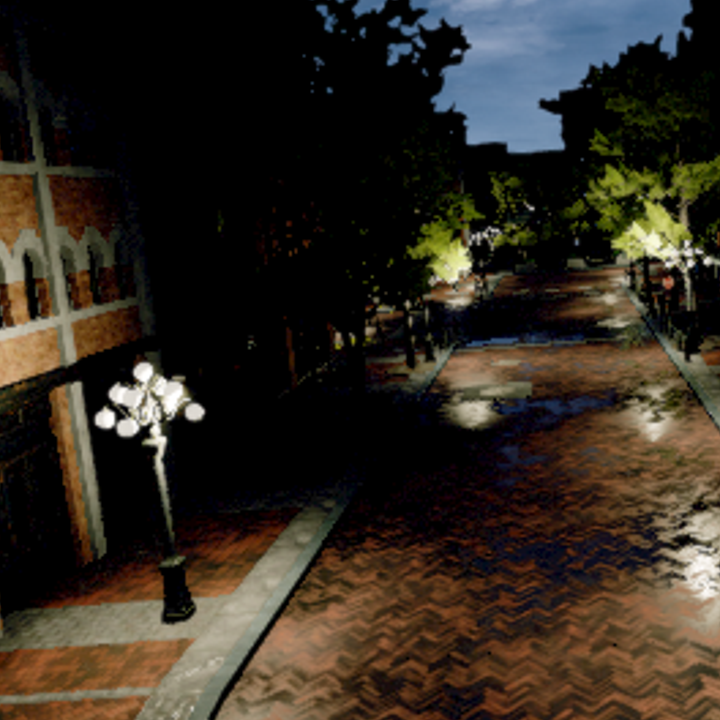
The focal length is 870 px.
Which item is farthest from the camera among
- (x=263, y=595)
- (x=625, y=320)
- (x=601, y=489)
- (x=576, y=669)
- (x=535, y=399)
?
(x=625, y=320)

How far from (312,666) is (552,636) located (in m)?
3.07

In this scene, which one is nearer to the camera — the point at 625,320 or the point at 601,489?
the point at 601,489

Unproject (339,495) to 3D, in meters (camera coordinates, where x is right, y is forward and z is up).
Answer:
(-0.22, 17.88, -2.64)

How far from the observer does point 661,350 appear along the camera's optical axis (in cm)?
2866

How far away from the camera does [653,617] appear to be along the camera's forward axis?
36.8 ft

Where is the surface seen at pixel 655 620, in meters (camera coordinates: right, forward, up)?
(3.94, 11.14, -3.42)

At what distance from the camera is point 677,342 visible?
27.3 m

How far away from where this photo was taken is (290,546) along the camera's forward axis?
611 inches

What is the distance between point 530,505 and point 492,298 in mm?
34199

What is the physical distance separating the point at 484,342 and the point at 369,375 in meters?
6.59

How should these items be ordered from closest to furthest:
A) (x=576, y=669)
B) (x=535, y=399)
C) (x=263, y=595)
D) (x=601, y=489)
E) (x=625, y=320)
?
(x=576, y=669), (x=263, y=595), (x=601, y=489), (x=535, y=399), (x=625, y=320)

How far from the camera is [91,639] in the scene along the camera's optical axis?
13254 millimetres

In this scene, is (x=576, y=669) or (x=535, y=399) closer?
(x=576, y=669)

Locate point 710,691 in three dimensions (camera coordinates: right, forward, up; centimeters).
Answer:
(396, 941, -371)

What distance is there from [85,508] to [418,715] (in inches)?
326

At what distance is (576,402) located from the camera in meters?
23.2

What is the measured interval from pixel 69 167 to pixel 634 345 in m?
20.5

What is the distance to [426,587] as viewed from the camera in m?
13.3

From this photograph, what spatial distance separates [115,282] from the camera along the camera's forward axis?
17.9 m

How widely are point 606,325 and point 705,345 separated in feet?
24.6

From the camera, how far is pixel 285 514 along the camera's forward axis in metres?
17.3
